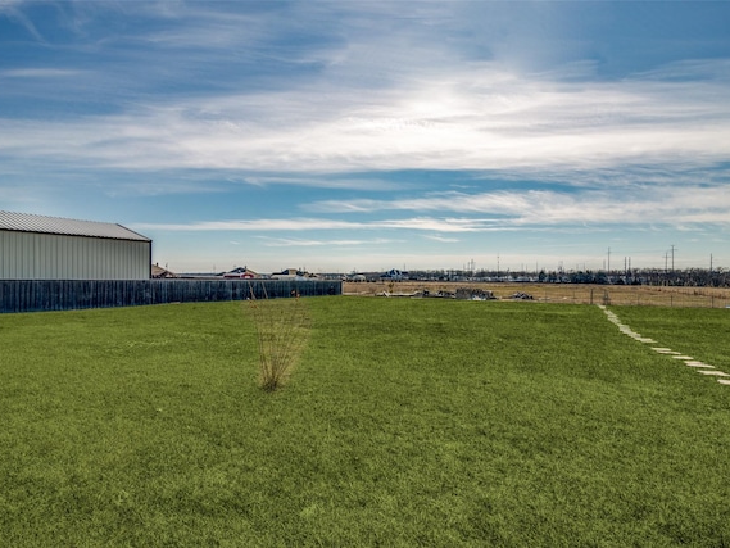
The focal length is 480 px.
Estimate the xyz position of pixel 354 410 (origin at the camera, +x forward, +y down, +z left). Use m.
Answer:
(4.98, 1.42, 0.10)

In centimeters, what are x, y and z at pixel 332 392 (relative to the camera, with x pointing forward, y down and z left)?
(571, 141, 38)

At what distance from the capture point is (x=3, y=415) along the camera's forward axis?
478cm

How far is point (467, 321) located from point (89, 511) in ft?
39.3

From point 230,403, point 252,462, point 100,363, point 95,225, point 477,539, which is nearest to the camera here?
point 477,539

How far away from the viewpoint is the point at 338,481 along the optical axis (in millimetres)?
3308

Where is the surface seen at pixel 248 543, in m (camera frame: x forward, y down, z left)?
(2.61, 1.46, 0.63)

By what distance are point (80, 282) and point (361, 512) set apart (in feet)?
71.6

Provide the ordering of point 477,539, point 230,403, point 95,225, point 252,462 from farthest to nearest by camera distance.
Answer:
1. point 95,225
2. point 230,403
3. point 252,462
4. point 477,539

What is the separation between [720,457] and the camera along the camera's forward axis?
3.69 metres

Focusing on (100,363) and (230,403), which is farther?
(100,363)

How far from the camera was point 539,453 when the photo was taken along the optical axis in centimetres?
378

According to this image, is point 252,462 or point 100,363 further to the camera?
point 100,363

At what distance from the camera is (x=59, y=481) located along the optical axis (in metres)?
3.33

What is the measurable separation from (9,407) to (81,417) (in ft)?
3.26

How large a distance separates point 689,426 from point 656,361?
3814mm

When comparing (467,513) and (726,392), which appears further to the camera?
(726,392)

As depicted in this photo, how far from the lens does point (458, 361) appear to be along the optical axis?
7.75 m

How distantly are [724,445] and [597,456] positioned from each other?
119 cm

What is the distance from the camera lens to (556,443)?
3.99 m

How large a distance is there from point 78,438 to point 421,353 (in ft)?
18.3

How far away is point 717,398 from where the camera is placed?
5.46 m

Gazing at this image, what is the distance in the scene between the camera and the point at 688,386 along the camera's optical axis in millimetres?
6032
